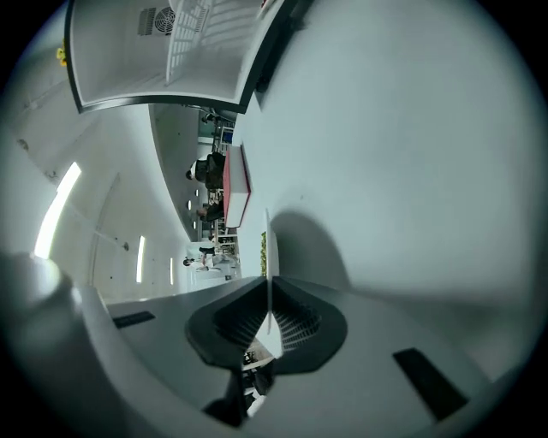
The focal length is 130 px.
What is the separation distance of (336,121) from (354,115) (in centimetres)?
1.9

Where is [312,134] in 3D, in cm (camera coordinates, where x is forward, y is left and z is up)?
(12.3, -4.3, 8.8)

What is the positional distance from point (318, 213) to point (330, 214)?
0.045 feet

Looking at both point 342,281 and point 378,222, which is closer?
point 378,222

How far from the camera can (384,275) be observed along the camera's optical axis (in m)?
0.06

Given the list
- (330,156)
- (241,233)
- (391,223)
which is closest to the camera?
(391,223)

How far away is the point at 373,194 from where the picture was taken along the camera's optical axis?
0.07 m

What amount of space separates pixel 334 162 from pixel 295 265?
0.12 meters

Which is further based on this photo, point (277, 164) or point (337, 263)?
point (277, 164)

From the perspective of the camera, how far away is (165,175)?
2.73m

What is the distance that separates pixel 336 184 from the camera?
101 millimetres

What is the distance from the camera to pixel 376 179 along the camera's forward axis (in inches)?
2.75

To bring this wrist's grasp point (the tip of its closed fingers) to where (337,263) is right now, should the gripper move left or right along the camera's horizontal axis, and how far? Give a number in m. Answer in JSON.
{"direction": "right", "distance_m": 0.061}

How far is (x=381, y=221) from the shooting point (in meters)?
0.07

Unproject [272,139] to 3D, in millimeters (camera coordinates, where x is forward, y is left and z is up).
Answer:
(212, 0, 137)

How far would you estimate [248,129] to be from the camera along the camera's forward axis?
0.36 m

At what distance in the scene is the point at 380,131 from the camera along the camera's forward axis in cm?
6.2

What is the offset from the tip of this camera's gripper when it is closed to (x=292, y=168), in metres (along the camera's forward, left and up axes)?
(0.053, -0.032, 0.115)

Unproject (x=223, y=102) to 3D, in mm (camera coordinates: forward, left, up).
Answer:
(221, 108, 253)

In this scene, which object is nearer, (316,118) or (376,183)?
(376,183)

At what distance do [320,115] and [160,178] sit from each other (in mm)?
3809

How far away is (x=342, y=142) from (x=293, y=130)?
91mm

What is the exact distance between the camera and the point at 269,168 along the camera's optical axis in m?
0.22

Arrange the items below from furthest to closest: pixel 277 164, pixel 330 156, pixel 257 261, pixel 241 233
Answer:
pixel 241 233 > pixel 257 261 > pixel 277 164 > pixel 330 156

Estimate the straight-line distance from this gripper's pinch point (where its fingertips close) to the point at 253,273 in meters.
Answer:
0.23

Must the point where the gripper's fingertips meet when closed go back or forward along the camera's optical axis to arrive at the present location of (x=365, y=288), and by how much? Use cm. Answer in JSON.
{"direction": "back", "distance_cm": 3.4}

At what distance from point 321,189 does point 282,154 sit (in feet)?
0.32
